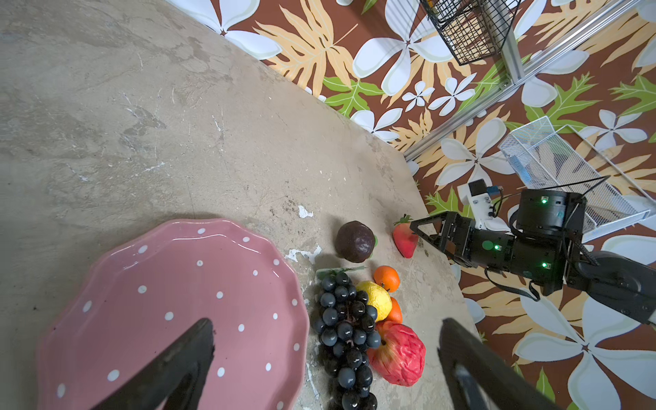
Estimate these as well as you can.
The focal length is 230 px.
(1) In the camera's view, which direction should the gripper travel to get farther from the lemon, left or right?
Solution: Left
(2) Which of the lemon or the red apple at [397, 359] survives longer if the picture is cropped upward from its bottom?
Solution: The lemon
